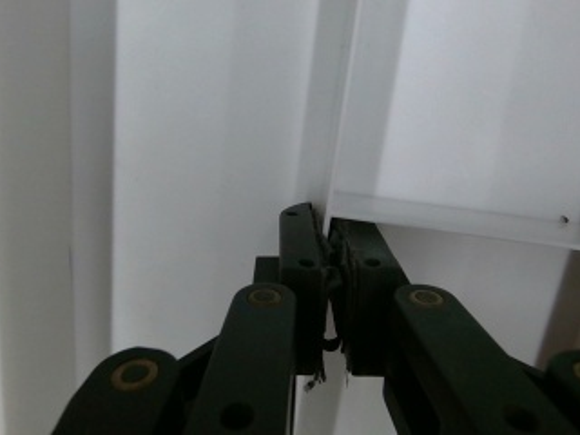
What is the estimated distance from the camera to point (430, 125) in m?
0.158

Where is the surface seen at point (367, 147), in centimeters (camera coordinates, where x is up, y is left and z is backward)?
(2.9, -3.2, -16.1)

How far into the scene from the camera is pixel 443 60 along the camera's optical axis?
151mm

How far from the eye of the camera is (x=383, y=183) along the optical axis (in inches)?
6.40

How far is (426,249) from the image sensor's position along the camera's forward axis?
171mm

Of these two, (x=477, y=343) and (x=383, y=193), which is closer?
(x=477, y=343)

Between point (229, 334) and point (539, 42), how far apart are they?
16.0 cm

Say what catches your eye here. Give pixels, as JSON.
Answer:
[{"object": "thin white divider wall", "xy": [339, 109]}]

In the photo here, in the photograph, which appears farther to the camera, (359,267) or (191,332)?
(191,332)

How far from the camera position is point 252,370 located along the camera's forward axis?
0.056m

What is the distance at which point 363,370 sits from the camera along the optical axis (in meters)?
0.084

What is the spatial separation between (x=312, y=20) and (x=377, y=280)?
4.30 inches

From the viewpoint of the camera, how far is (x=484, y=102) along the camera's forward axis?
0.155 meters

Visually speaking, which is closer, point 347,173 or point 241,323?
point 241,323

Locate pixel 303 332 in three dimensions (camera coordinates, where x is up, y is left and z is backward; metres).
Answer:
(-0.024, -0.003, -0.083)

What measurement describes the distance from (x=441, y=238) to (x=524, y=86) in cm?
6.8

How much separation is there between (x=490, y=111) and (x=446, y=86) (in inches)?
0.80

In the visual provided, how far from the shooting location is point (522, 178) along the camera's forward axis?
15.9 centimetres
